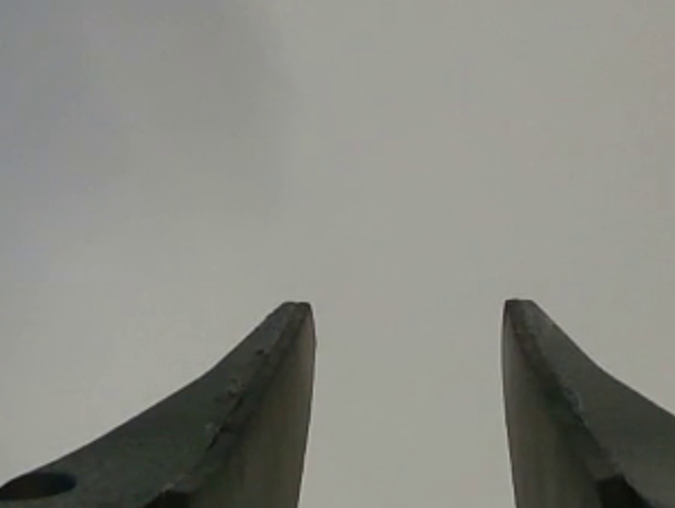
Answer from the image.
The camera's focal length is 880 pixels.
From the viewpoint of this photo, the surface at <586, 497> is 0.08 m away.
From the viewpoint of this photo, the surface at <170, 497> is 0.07 m away.
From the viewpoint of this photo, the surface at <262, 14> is 0.25 m away.
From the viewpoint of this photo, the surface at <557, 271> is 0.31 m away.
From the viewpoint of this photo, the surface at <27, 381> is 0.26 m away.
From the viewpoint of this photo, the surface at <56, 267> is 0.25 m away.
